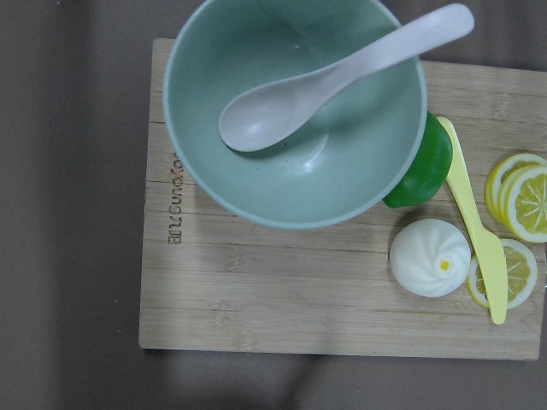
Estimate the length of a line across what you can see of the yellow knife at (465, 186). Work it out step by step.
Actual size: about 16.5 cm
Edges: (443, 117), (506, 310)
Size in the image = sqrt((506 - 443)^2 + (310 - 117)^2) = 203 px
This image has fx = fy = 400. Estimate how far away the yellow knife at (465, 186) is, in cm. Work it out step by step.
Depth = focal length * actual size / size in the image = 400 * 16.5 / 203 = 32.5 cm
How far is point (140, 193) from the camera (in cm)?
31.5
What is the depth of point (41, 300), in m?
0.315
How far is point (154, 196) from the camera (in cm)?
30.1
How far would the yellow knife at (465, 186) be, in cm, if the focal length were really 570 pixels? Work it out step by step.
Depth = focal length * actual size / size in the image = 570 * 16.5 / 203 = 46.3 cm
